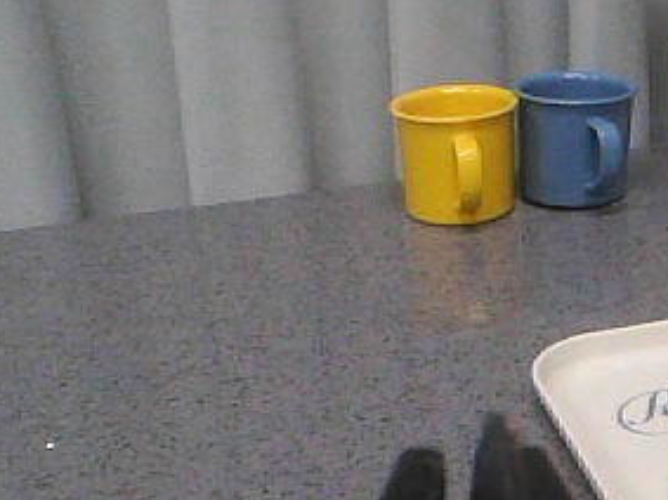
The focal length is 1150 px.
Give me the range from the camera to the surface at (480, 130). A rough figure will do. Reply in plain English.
Relative to the camera, the surface at (480, 130) sits at a depth of 659 mm.

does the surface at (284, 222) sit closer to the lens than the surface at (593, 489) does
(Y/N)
N

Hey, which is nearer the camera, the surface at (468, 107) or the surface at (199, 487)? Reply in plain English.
Of the surface at (468, 107) and the surface at (199, 487), the shallower in depth is the surface at (199, 487).

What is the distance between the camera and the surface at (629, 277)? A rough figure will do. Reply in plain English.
The distance from the camera to the surface at (629, 277) is 592 mm.

